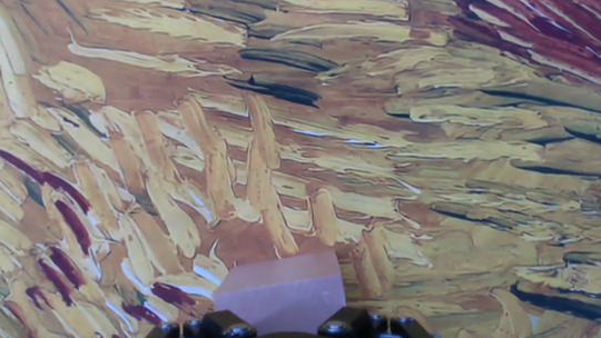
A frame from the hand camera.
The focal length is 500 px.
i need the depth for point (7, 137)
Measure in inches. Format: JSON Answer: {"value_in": 11.1}
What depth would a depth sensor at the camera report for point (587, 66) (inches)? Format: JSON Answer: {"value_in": 11.0}
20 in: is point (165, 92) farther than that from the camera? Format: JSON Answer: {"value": false}
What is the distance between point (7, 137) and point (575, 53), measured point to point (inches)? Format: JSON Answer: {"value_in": 12.6}
